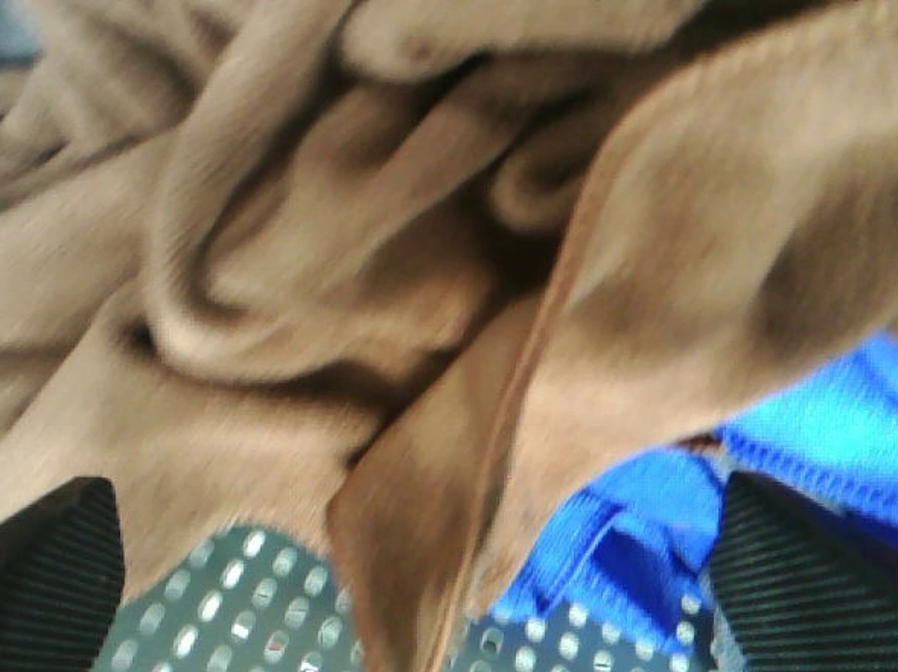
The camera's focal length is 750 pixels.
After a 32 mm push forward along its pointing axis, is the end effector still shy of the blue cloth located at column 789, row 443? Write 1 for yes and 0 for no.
1

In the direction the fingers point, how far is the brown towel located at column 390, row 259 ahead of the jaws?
0.025 m forward.

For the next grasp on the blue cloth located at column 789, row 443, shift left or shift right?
Right, that's it.

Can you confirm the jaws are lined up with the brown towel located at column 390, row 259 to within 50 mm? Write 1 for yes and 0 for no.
1

